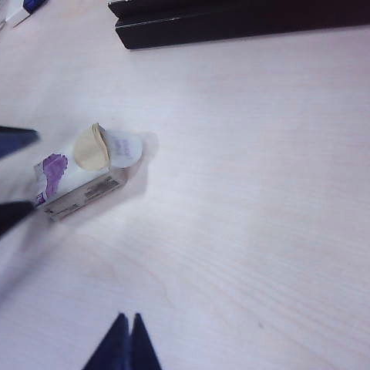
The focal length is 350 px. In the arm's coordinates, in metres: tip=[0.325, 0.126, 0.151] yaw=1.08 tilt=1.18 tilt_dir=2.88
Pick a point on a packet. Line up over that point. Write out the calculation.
Packet: at (80, 178)
Spot straight below the gripper: (262, 369)
Offset right in the picture ≈ -0.118 m
Offset up in the picture ≈ 0.134 m
Picture right, in the arm's axes = (cos(yaw), sin(yaw)) = (cos(1.08), sin(1.08)) = (0.471, 0.882)
Picture up, in the arm's axes = (-sin(yaw), cos(yaw)) = (-0.882, 0.471)
Move = offset right × picture right + offset up × picture up = -0.118 × (0.471, 0.882) + 0.134 × (-0.882, 0.471) = (-0.174, -0.041) m
Target = tip + move = (0.325, 0.126) + (-0.174, -0.041) = (0.151, 0.085) m
Length of the move = √((-0.174)² + (-0.041)²) = 0.179 m
Lined up before the move (within 0.02 m)? 0.179 ≥ 0.02, so no
